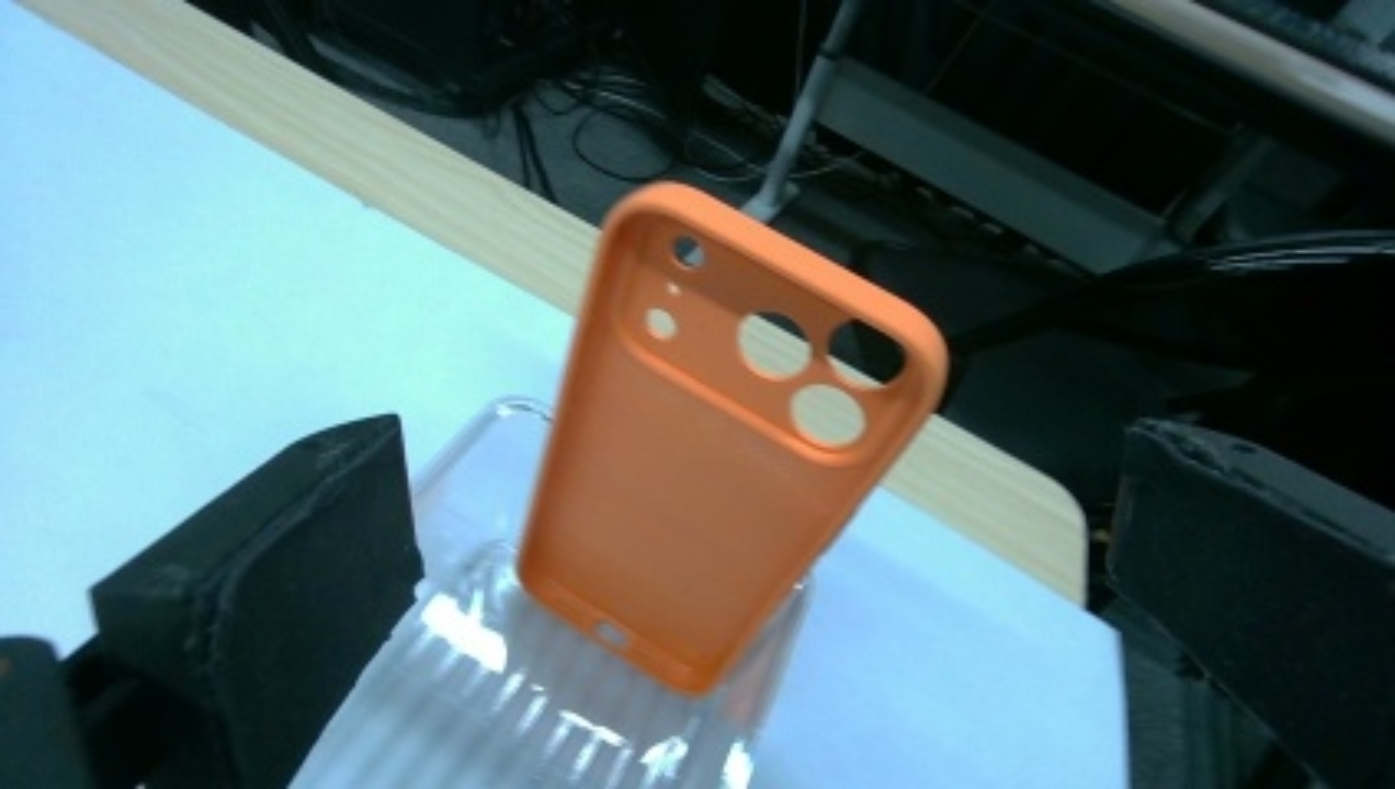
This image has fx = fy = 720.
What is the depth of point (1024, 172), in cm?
140.6
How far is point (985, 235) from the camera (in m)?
1.879
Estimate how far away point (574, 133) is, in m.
1.681
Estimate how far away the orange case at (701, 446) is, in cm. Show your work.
True size ~ 7.4 cm
Edges: (567, 371), (840, 524)
Apparent size = sqrt((840 - 567)**2 + (524 - 371)**2) = 313 px
Depth = focal length * true size / apparent size = 720 * 7.4 / 313 = 17.0 cm
